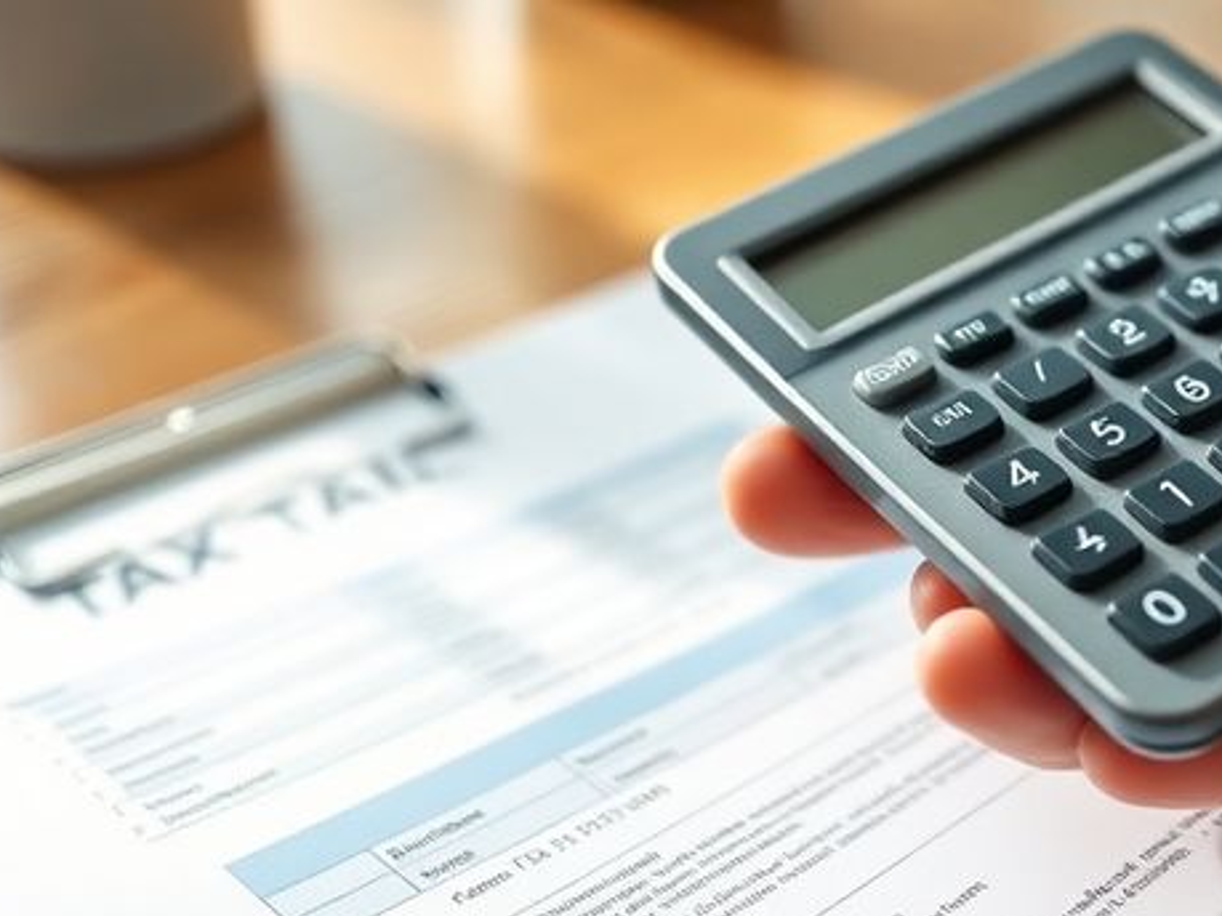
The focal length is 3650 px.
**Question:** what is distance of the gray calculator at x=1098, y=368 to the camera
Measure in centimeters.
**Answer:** 46.8 centimeters

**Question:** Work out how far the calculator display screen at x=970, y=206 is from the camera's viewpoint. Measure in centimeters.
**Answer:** 49.1 centimeters

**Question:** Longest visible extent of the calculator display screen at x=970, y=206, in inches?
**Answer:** 2.3 inches

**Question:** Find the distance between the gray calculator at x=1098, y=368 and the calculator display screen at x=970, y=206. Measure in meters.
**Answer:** 0.037 meters

